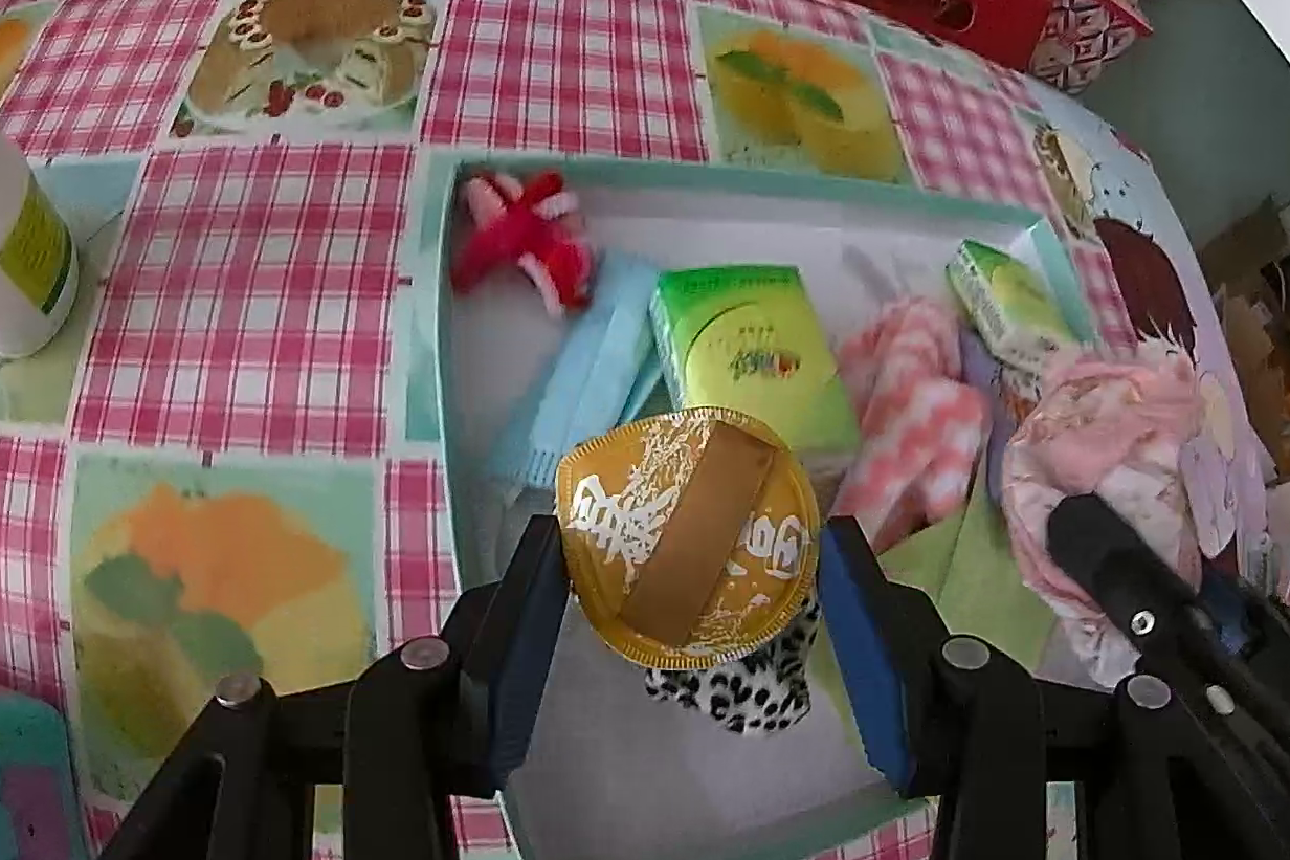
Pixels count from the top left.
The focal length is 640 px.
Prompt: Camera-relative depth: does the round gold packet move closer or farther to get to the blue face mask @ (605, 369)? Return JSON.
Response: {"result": "farther"}

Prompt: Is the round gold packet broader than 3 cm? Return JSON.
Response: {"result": true}

